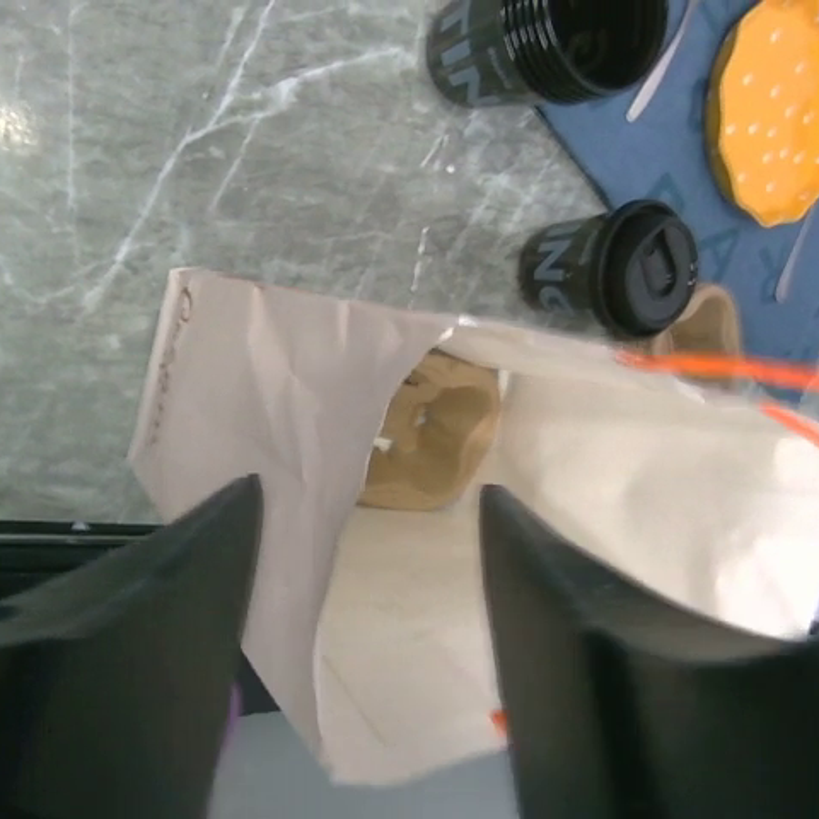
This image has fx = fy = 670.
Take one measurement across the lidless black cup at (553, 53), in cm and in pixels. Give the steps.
Actual size ~ 13.6 cm
Edge pixels: (427, 53), (657, 53)
Apparent size = 657 - 427 = 230 px
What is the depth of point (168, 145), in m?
0.356
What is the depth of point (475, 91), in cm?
39.9
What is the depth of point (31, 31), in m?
0.315
